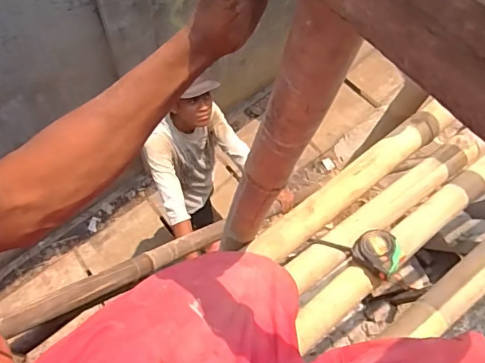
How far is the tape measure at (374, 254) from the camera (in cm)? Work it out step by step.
Endpoints: (358, 238), (400, 267)
Physical span ~ 8.8 cm
Span in pixels = sqrt((400 - 358)**2 + (267 - 238)**2) = 51 px
Focal length ~ 460 px
Depth = focal length * physical span / span in pixels = 460 * 8.8 / 51 = 79.4 cm
